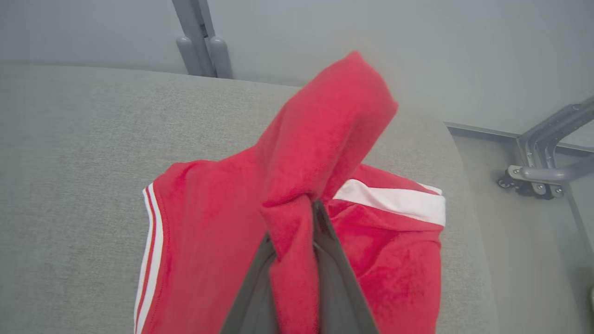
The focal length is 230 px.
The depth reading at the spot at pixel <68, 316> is 18.1cm.
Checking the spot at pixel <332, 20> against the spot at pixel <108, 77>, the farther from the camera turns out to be the spot at pixel <332, 20>.
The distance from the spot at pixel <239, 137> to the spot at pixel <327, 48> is 34.3cm.
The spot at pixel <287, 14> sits 42.2cm from the camera.
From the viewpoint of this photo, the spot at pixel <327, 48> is 48.3cm away.
